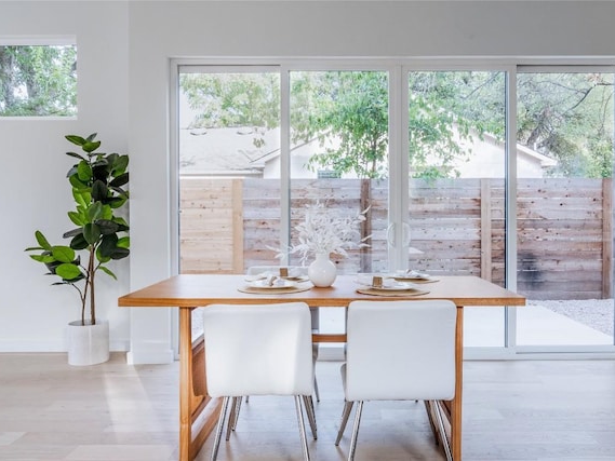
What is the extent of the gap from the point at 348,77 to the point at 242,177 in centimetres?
115

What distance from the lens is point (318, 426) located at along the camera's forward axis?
263cm

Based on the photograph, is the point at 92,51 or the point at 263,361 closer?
the point at 263,361

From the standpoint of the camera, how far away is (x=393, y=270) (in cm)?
390

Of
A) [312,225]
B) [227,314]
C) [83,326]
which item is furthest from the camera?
[83,326]

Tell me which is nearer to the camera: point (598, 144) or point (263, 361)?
point (263, 361)

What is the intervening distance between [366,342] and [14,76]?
389 cm

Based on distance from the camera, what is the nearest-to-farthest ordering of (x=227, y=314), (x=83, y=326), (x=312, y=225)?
1. (x=227, y=314)
2. (x=312, y=225)
3. (x=83, y=326)

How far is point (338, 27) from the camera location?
3742 millimetres

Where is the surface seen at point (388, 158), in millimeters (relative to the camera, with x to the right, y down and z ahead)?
(636, -569, 3880)

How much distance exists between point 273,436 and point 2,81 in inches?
147

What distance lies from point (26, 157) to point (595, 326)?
15.7 feet

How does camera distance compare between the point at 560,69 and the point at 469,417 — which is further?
the point at 560,69

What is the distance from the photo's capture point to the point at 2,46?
164 inches

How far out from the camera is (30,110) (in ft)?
13.7

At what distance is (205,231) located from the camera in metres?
3.94

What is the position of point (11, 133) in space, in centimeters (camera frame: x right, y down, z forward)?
(-243, -80, 406)

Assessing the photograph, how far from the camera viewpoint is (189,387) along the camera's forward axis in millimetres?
2276

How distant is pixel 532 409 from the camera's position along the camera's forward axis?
2856mm

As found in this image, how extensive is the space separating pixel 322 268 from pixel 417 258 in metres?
1.65

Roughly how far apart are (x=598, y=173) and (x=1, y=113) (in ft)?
16.1

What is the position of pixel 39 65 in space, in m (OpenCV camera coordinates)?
(-2.26, -1.39, 4.17)

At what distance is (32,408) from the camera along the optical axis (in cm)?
289
